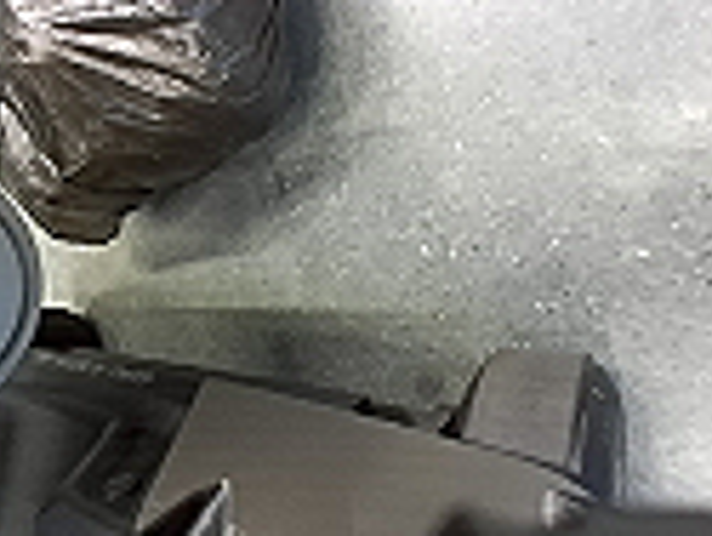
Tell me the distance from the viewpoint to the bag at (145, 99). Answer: 0.337 m.
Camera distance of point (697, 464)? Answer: 0.329 m.
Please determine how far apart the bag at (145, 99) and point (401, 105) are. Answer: 0.182 m.
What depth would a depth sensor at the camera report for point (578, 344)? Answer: 0.352 m.
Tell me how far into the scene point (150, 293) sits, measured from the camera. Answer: 0.569 m.
